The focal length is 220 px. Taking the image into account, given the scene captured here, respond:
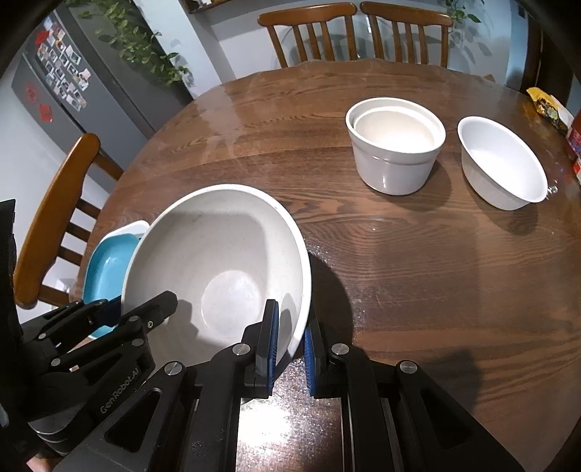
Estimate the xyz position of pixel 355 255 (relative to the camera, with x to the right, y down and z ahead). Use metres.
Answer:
(0.053, 0.006, 0.172)

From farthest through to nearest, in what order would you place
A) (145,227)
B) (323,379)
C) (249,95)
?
(249,95)
(145,227)
(323,379)

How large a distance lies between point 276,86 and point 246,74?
3.476 ft

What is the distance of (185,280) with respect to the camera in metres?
0.17

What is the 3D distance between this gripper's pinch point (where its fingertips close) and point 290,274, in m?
0.02

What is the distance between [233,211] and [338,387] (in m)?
0.13

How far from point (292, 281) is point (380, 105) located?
0.579ft

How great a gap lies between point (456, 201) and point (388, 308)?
125 millimetres

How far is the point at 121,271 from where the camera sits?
0.720 ft

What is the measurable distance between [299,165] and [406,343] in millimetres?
198

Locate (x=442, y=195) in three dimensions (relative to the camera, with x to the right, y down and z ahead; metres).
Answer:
(0.146, -0.050, 0.172)

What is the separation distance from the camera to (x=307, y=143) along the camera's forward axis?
24.3cm

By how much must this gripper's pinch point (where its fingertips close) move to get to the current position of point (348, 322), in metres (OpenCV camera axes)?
(0.042, 0.017, 0.023)

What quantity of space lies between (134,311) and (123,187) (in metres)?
0.36

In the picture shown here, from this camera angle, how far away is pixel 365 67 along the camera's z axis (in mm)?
319

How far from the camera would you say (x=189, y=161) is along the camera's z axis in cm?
29.6

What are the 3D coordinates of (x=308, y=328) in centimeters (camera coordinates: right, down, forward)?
(0.9, 3.6, 9.7)

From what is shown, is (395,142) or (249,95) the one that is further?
(249,95)

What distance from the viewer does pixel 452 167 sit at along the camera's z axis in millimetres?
181

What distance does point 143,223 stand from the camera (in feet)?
0.71

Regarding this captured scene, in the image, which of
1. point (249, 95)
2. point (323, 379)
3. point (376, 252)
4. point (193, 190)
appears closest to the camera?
point (323, 379)

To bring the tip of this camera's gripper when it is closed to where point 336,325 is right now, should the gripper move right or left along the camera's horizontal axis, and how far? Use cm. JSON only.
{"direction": "right", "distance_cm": 3.3}

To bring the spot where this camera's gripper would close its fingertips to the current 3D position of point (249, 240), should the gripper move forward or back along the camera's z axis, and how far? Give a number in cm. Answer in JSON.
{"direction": "forward", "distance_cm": 2.9}

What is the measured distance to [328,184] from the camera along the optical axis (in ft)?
0.68

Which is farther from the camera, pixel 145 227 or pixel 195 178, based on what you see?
pixel 195 178

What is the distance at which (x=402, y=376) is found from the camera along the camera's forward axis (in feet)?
0.20
